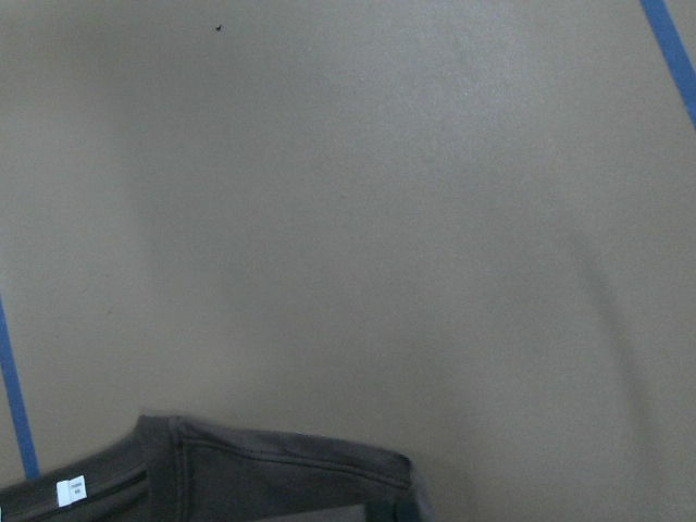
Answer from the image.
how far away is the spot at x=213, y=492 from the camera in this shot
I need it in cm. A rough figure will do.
27 cm
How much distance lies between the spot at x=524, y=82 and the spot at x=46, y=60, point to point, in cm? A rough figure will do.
29 cm
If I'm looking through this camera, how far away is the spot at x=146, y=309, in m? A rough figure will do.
0.29 m
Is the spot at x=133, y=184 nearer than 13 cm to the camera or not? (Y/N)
N
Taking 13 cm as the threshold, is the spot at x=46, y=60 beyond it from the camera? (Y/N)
Y
